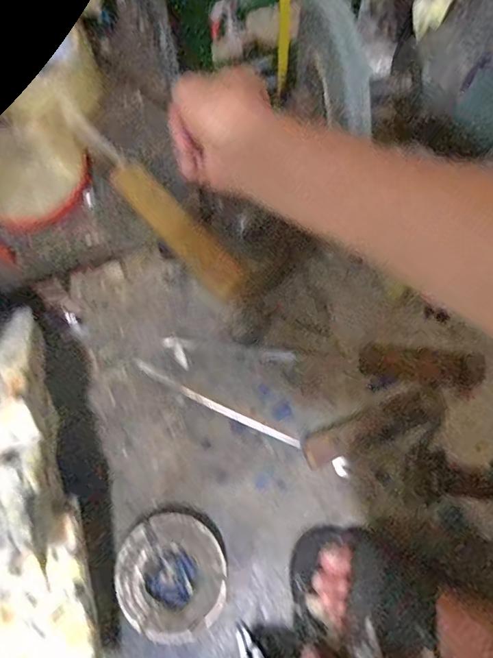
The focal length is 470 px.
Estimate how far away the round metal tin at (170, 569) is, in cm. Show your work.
Edges: (168, 509), (167, 645)
Physical size across the line of sight ≈ 13.9 cm
Apparent size = √((168 − 167)² + (645 − 509)²) = 136 px
Depth = focal length × physical size / apparent size = 470 × 13.9 / 136 = 48.0 cm
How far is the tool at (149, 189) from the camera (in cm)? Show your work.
Edges: (62, 114), (244, 294)
Physical size across the line of sight ≈ 21.7 cm
Apparent size = √((244 − 62)² + (294 − 114)²) = 256 px
Depth = focal length × physical size / apparent size = 470 × 21.7 / 256 = 39.8 cm
